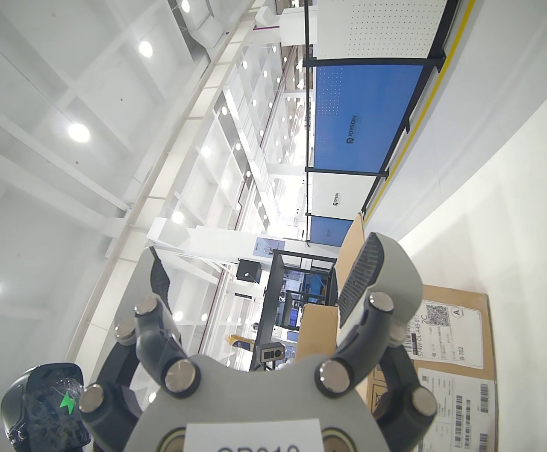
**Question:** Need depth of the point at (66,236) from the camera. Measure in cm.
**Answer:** Estimated at 327.4 centimeters.

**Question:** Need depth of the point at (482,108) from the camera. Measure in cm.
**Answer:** Estimated at 113.9 centimeters.

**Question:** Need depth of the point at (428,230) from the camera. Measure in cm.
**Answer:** Estimated at 46.0 centimeters.

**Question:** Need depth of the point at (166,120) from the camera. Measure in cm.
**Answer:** Estimated at 427.5 centimeters.

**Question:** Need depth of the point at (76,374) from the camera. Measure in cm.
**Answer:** Estimated at 48.8 centimeters.

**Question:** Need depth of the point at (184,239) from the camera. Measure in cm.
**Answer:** Estimated at 371.3 centimeters.

